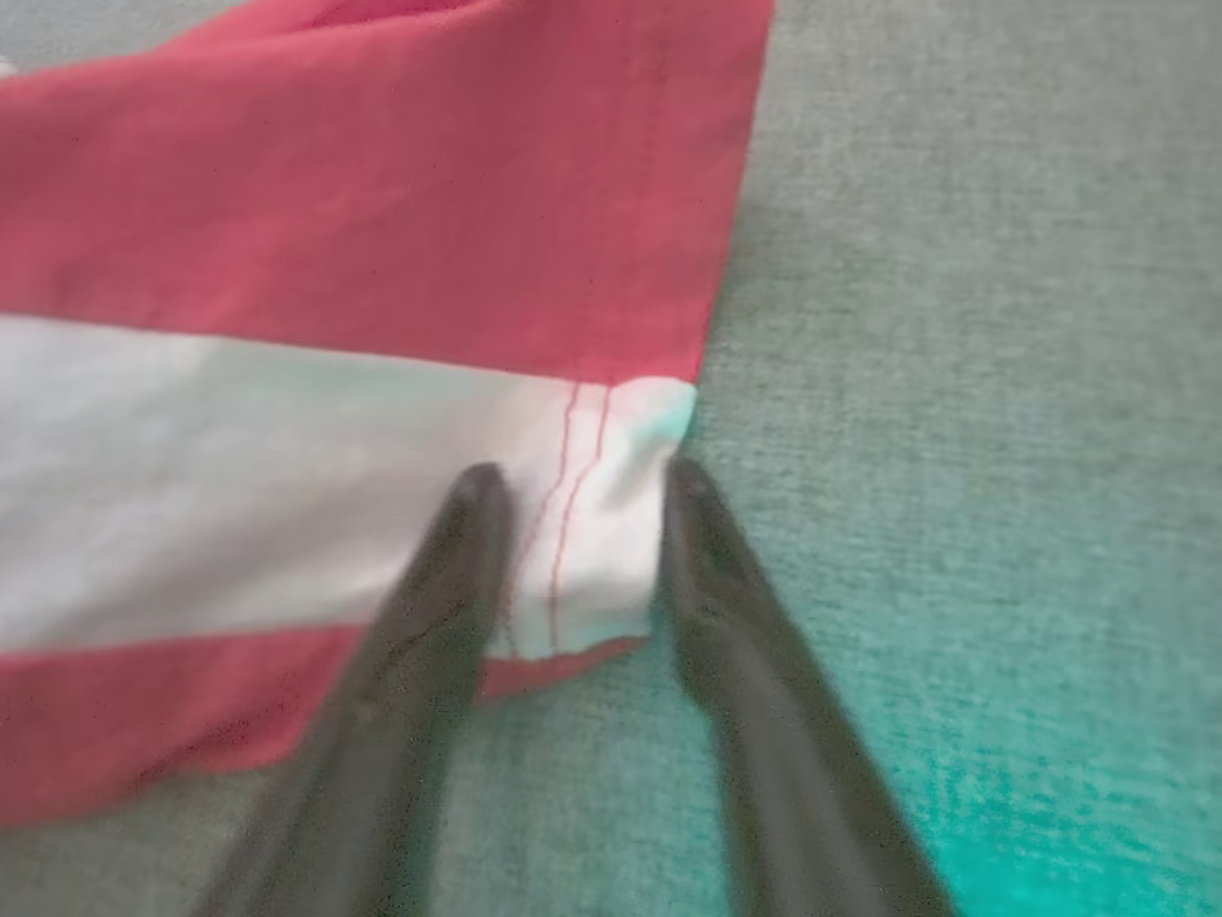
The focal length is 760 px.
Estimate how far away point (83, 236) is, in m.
0.102
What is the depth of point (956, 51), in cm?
12.9
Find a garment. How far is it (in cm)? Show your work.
Location: (68, 342)
Edges: (83, 64), (259, 764)
Span in pixels = sqrt((259 - 83)^2 + (764 - 64)^2) = 722 px
Physical span: about 9.5 cm
Distance = focal length * physical span / span in pixels = 760 * 9.5 / 722 = 10.0 cm
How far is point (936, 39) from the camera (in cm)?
13.1
